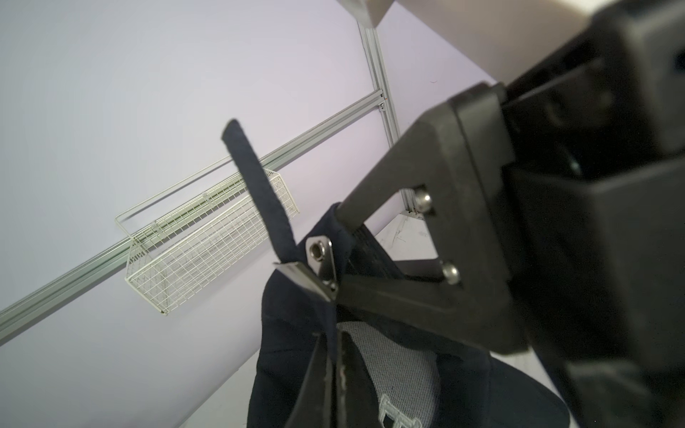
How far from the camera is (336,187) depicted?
0.71 m

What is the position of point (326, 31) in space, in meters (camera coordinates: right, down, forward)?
(-0.025, -0.414, 0.592)

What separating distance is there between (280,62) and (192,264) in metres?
0.46

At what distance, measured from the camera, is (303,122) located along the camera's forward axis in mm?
606

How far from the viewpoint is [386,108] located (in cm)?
73.8

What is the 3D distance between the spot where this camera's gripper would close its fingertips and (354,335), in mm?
36

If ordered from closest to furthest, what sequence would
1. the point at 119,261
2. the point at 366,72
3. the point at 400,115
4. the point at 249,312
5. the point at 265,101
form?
1. the point at 119,261
2. the point at 265,101
3. the point at 249,312
4. the point at 366,72
5. the point at 400,115

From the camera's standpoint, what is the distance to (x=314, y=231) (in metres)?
0.10

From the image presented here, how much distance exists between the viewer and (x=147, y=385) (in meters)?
0.53

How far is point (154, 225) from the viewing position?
449 millimetres

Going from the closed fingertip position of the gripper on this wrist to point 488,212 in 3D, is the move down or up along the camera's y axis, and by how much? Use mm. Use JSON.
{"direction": "up", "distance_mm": 50}

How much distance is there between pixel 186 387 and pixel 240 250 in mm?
336

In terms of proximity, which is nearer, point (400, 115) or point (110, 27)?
point (110, 27)

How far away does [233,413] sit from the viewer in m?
0.53

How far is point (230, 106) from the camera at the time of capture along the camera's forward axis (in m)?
0.50

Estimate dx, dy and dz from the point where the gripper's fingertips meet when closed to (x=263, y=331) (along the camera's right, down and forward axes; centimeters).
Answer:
(-4.0, 1.1, 3.7)

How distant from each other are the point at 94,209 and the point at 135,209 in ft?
0.18

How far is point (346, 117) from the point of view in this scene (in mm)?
672

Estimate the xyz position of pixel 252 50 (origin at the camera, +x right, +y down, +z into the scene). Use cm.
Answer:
(-17.7, -31.7, 50.5)

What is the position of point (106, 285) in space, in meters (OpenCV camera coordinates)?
(-0.429, 0.129, 0.445)

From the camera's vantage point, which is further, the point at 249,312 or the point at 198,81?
the point at 249,312

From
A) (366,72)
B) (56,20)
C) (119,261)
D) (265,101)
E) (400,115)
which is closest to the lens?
(56,20)

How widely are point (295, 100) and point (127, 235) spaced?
16.97 inches

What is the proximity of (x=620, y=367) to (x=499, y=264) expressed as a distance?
2.5 cm

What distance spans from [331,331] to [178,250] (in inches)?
20.29

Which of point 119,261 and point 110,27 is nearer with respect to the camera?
point 110,27

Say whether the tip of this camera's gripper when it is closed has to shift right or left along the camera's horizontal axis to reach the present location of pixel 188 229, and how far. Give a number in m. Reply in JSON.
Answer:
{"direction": "left", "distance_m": 0.306}
